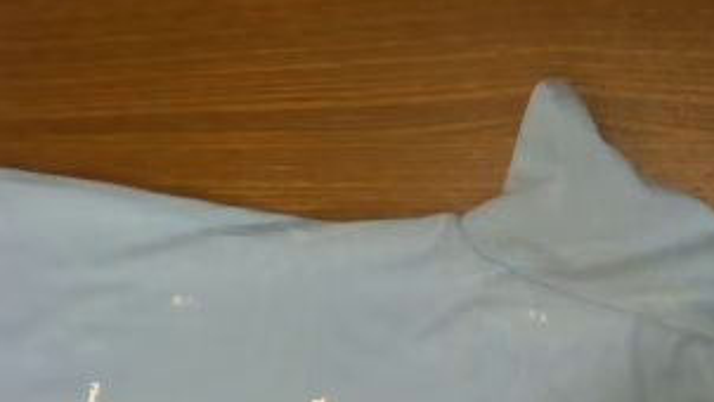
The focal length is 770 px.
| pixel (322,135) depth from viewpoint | 0.406 meters |
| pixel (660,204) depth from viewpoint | 0.339 meters |
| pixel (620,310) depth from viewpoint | 0.334 meters |
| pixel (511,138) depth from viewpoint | 0.372 meters |
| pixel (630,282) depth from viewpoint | 0.336 meters |
